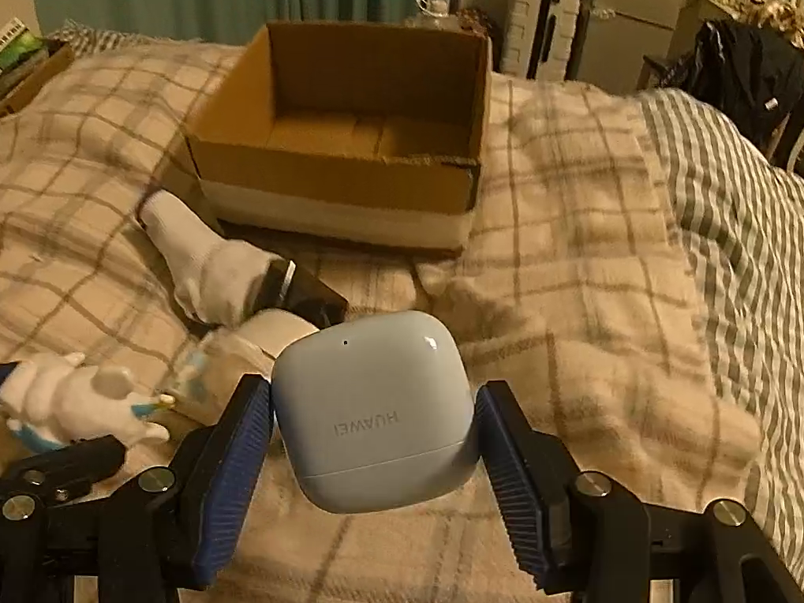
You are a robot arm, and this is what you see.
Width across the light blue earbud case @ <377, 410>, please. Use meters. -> 0.045 m or so.
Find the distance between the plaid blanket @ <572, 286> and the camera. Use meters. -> The depth is 0.308 m.
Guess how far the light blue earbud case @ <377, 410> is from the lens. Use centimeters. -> I'd say 10.3 cm.
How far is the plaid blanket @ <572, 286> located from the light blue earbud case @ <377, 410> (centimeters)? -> I'd say 24.4 cm.
